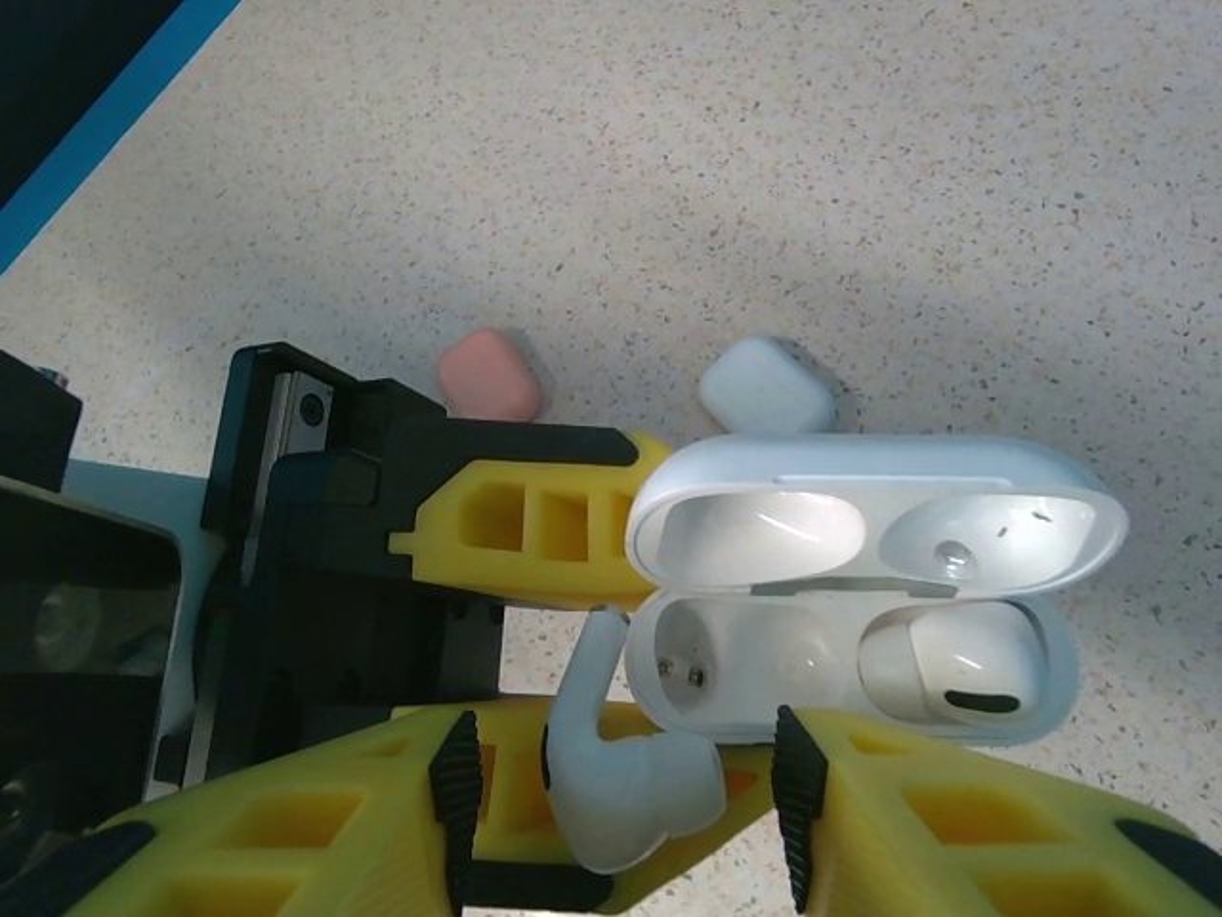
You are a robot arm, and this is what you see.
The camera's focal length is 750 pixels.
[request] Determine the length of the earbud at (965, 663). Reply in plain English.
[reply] It measures roughly 2 cm.
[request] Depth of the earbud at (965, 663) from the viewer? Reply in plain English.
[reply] The earbud at (965, 663) sits about 9 cm away.
